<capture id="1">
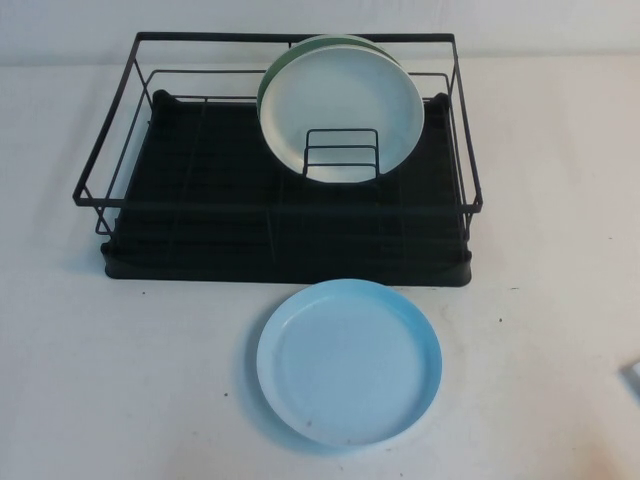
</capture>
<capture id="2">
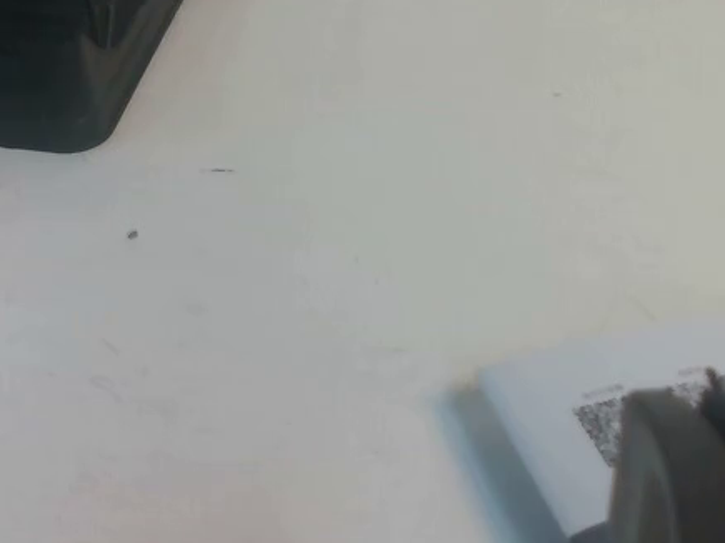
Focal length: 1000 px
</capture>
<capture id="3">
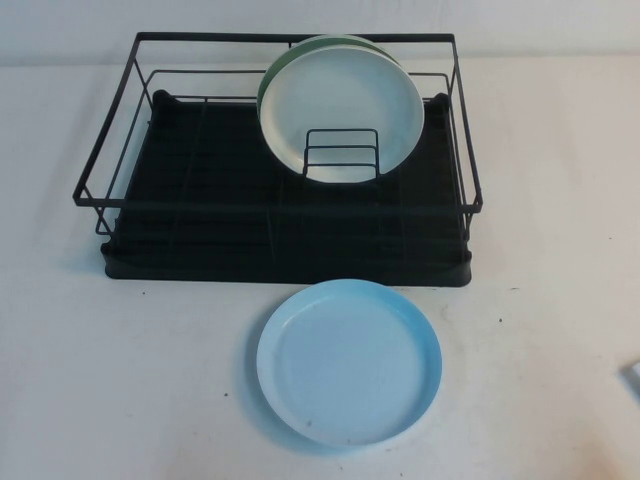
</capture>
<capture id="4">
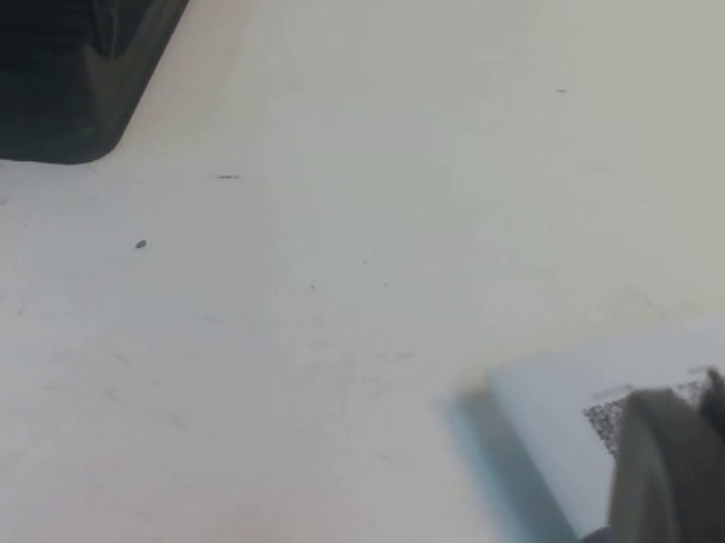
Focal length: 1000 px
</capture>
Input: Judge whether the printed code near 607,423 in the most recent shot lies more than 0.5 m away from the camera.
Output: No.
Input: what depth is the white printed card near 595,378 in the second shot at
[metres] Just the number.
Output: 0.286
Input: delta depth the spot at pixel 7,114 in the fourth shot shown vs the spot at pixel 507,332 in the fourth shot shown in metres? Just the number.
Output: 0.054
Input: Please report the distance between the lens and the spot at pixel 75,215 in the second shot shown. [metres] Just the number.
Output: 0.344
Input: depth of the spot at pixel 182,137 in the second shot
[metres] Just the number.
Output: 0.383
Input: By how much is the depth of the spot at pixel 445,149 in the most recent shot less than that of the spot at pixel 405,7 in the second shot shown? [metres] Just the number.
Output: 0.088
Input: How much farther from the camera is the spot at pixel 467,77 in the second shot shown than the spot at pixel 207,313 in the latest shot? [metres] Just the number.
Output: 0.110
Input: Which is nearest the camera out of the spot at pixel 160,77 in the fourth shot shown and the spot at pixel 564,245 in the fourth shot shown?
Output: spot at pixel 564,245 in the fourth shot shown
